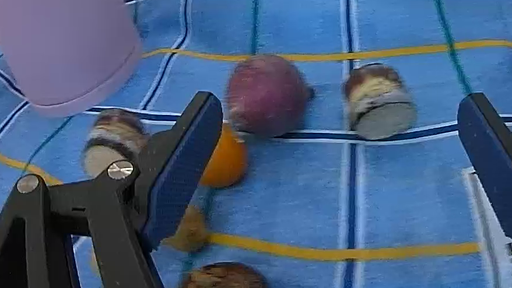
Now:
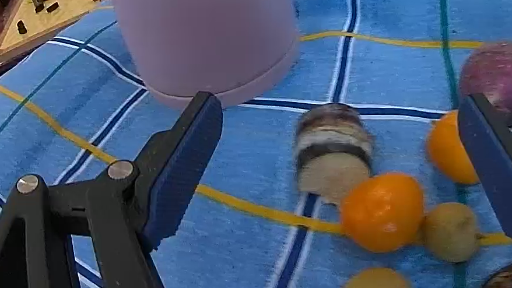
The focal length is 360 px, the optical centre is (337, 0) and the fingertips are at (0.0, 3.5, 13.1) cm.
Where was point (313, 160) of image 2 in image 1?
[88, 152]
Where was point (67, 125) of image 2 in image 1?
out of view
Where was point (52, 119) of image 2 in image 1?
out of view
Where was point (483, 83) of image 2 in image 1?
[230, 95]
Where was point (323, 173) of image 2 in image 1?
[95, 162]
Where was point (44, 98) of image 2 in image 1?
out of view
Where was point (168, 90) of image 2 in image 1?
[37, 101]
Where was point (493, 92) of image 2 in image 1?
[235, 104]
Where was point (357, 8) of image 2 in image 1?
[188, 26]
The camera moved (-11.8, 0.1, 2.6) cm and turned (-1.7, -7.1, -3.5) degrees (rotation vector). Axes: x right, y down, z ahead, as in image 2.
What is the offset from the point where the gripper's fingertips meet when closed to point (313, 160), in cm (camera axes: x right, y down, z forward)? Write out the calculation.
Same point in image 1: (88, 152)
Lens distortion: too large to triangulate
Estimated depth ≈ 15.4 cm
Right of the camera ≈ -1.1 cm
Down from the camera ≈ 7.4 cm
Offset = (right, down, depth) − fingertips = (-1.1, 7.4, 15.4) − (0.0, 3.5, 13.1) = (-1.1, 3.9, 2.3) cm
Would closing now pinch that exact spot? no
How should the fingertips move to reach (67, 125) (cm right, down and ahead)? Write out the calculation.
Same point in image 1: out of view, so can't triangulate
Estimated depth ≈ 19.6 cm
Right of the camera ≈ -19.7 cm
Down from the camera ≈ 9.1 cm
Offset = (right, down, depth) − fingertips = (-19.7, 9.1, 19.6) − (0.0, 3.5, 13.1) = (-19.7, 5.6, 6.5) cm
Would closing now pinch that exact spot? no
